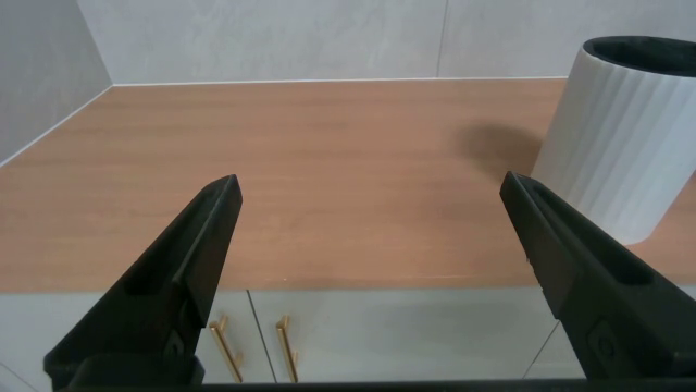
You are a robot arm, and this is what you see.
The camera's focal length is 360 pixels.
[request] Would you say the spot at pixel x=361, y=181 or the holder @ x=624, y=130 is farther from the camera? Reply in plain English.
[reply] The spot at pixel x=361, y=181 is deeper.
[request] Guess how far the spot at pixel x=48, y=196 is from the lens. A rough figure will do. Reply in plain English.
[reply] 49 cm.
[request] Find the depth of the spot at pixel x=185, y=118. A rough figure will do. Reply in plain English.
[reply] Approximately 69 cm.
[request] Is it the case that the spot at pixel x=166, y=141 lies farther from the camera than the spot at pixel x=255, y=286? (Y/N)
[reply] Y
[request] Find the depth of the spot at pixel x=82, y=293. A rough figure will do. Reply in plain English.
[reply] The depth is 37 cm.
